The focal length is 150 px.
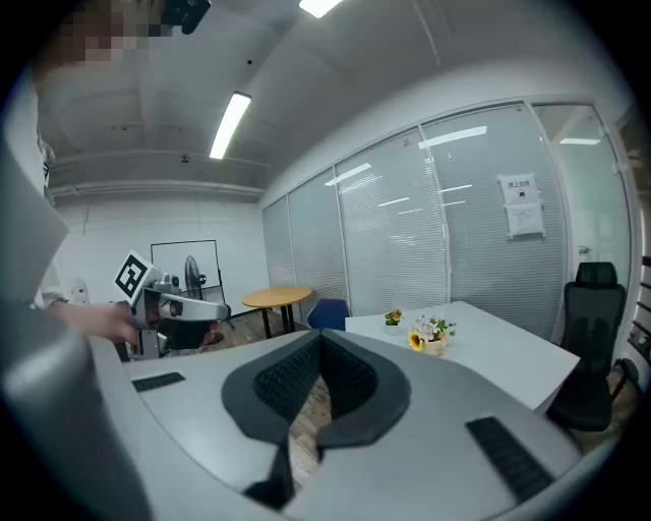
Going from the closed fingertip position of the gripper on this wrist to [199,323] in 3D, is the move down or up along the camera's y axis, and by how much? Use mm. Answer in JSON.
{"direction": "down", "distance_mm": 46}

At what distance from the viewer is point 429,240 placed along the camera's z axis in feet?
4.080

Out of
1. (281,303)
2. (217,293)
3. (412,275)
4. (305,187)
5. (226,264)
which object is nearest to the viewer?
(412,275)

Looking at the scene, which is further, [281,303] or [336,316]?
[281,303]

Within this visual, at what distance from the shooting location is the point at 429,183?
3.855 feet

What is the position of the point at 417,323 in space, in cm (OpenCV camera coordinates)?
(44.5, 32.0, 64.6)

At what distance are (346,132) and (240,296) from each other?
3.606 metres

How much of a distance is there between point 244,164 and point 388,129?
3.077 metres

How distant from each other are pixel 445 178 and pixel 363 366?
1.631 m

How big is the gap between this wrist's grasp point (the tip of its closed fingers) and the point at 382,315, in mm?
1187

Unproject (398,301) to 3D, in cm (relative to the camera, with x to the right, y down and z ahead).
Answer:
(76.8, 47.3, 150.3)

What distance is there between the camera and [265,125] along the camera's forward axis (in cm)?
218.6

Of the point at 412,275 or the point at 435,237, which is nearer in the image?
the point at 435,237

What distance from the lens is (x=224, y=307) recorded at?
0.646 feet

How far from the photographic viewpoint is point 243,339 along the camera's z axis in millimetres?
2252

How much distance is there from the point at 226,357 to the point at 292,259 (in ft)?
9.092

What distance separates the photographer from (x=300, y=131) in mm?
2280

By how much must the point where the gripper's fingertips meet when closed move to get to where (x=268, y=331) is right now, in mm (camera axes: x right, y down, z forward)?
(-883, 1109, 2086)

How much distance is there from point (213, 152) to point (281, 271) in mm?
2407

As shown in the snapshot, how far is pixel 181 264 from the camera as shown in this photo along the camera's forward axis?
214.5 centimetres

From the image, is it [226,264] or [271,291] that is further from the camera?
[226,264]

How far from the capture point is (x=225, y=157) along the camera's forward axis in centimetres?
215.4

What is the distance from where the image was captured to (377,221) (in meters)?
1.588

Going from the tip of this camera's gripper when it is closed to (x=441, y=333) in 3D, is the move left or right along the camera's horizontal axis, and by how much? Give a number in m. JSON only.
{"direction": "right", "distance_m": 0.536}

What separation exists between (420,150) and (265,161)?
3323mm

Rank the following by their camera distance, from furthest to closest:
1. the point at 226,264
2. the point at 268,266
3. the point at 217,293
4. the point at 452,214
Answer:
the point at 268,266 > the point at 226,264 > the point at 217,293 > the point at 452,214

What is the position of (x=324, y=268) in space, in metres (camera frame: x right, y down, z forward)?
(-0.003, 0.164, 2.215)
